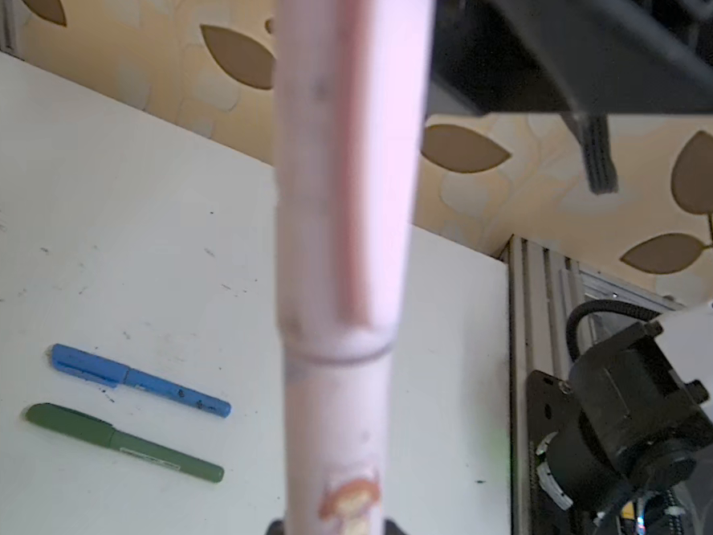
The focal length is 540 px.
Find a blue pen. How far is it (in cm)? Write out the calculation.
Pixel: (102, 371)
Opposite edges: (50, 353), (229, 413)
Apparent size = sqrt((229 - 50)^2 + (413 - 353)^2) = 189 px
Actual size: about 13.8 cm
Depth = focal length * actual size / apparent size = 540 * 13.8 / 189 = 39.4 cm
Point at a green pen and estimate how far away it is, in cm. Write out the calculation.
Pixel: (42, 414)
Opposite edges: (28, 409), (222, 472)
Apparent size = sqrt((222 - 28)^2 + (472 - 409)^2) = 204 px
Actual size: about 13.8 cm
Depth = focal length * actual size / apparent size = 540 * 13.8 / 204 = 36.5 cm
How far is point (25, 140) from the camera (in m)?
0.565
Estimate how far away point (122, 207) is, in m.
0.536
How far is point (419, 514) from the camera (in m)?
0.403
